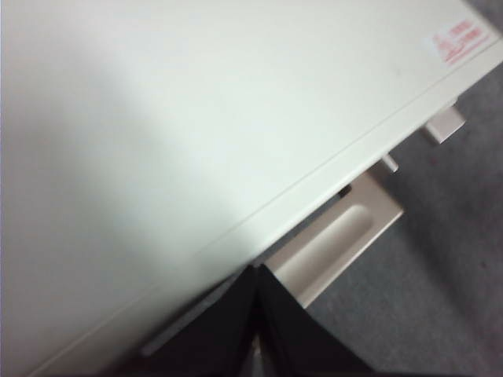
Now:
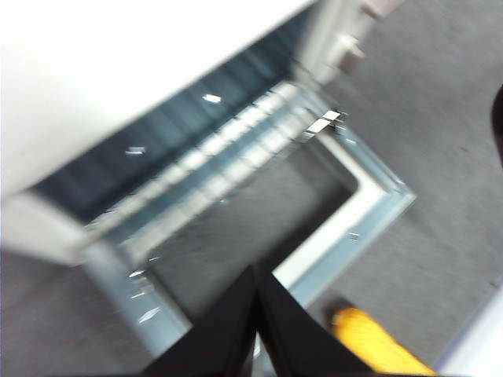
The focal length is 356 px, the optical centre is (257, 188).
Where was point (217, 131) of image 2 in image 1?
hidden
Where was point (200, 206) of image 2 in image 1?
hidden
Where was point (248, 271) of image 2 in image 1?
on the gripper
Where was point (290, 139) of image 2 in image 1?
hidden
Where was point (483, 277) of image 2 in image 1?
out of view
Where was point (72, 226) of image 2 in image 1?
out of view
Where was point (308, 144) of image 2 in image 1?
hidden
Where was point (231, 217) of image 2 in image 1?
hidden
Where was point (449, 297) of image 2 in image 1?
out of view
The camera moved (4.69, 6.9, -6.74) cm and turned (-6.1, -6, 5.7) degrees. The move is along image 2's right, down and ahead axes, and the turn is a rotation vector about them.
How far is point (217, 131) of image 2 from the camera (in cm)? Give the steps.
In image 1: hidden, so can't triangulate
Depth ≈ 36.3 cm
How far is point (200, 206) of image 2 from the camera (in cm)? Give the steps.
In image 1: hidden, so can't triangulate
Depth ≈ 38.4 cm
